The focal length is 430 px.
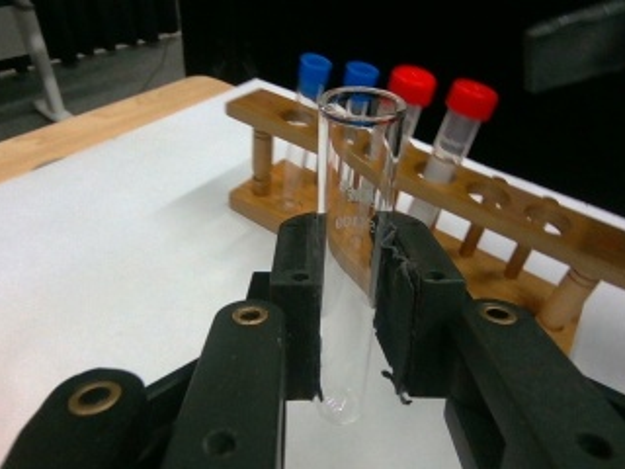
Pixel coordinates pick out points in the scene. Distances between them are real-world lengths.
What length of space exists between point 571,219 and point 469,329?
0.574ft

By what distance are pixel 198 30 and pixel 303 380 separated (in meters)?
1.44

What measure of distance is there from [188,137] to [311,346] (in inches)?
13.95

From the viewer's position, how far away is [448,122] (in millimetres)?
204

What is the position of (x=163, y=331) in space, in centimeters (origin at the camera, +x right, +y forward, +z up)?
(-8.4, 23.7, -5.4)

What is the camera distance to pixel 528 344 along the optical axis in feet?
0.21

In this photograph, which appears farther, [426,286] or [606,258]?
[606,258]

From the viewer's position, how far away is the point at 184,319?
244 millimetres

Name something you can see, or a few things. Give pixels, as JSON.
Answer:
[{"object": "clear uncapped glass tube", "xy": [358, 225]}]

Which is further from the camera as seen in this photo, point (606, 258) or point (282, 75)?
point (282, 75)

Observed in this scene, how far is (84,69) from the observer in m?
1.96

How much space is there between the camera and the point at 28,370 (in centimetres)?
21.2

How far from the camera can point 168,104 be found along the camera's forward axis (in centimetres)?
48.8

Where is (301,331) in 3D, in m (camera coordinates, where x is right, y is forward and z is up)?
(-0.002, 0.079, -0.018)

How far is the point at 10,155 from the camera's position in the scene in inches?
15.11

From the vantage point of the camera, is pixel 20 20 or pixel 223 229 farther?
pixel 20 20

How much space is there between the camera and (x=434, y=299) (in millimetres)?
73

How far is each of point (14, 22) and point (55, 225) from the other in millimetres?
1542
